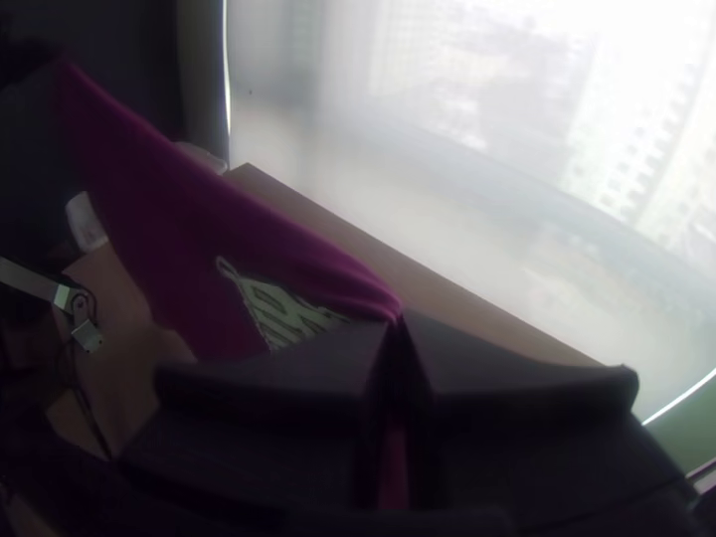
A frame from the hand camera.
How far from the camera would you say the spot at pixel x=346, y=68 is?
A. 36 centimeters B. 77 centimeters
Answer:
B.
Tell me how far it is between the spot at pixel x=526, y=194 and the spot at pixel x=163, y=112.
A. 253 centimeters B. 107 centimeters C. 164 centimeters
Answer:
C.
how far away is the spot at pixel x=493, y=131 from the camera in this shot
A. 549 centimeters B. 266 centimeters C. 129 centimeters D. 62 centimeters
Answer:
D.
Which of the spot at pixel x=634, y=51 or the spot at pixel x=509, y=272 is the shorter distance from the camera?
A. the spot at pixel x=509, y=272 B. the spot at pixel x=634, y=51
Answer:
B.
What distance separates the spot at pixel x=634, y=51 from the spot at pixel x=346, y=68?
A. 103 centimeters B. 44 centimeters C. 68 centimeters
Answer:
C.
